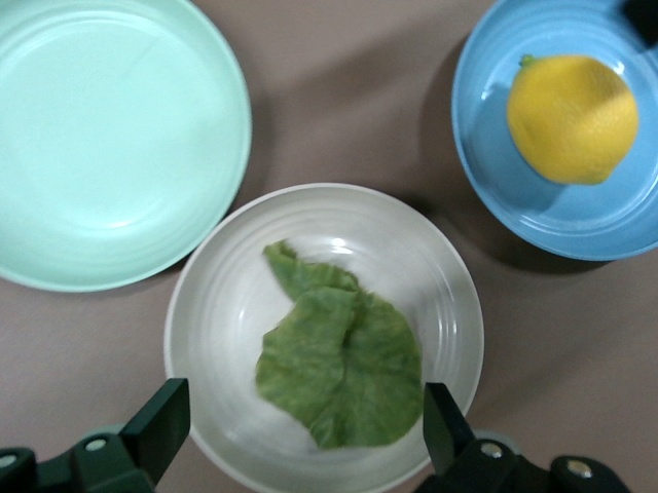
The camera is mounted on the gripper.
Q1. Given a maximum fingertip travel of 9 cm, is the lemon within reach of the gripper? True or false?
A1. false

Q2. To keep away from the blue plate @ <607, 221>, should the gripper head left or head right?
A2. left

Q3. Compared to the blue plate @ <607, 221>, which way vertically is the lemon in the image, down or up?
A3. up

